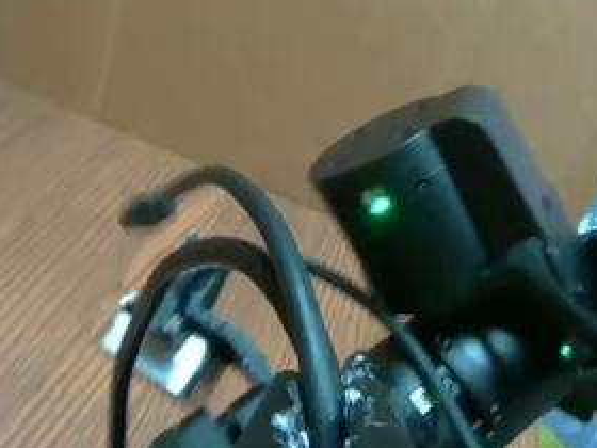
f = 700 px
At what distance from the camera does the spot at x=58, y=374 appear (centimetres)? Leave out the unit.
56.4
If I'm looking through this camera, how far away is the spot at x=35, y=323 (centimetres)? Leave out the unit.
59.7
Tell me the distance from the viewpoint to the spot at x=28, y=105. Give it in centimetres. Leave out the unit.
86.2
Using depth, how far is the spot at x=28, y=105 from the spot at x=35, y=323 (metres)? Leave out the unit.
0.367
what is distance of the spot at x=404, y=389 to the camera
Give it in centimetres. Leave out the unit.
23.5
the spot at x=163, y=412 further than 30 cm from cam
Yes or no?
yes
